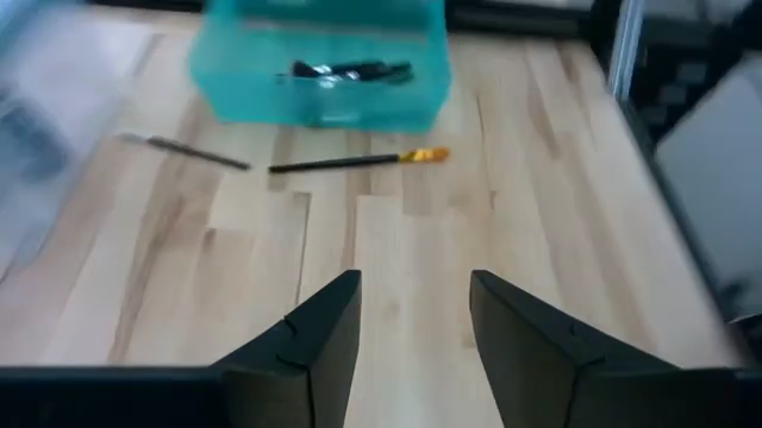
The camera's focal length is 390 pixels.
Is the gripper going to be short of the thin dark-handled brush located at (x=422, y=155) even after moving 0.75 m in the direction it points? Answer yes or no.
No
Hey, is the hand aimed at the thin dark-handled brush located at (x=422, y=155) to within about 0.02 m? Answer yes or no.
No
